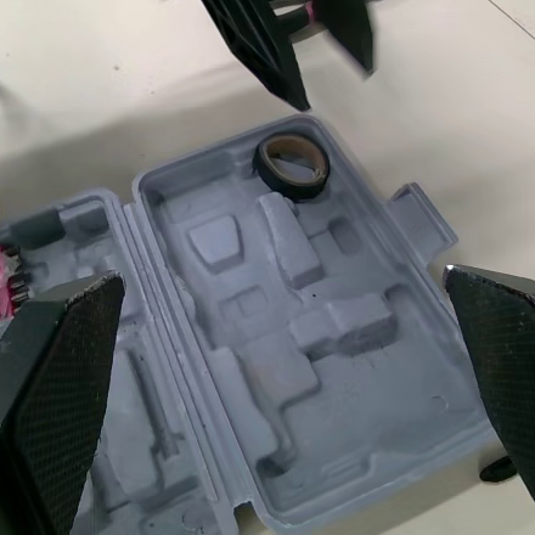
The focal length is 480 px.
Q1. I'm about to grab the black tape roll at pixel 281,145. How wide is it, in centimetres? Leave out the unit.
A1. 5

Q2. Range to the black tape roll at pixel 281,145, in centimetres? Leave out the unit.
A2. 29

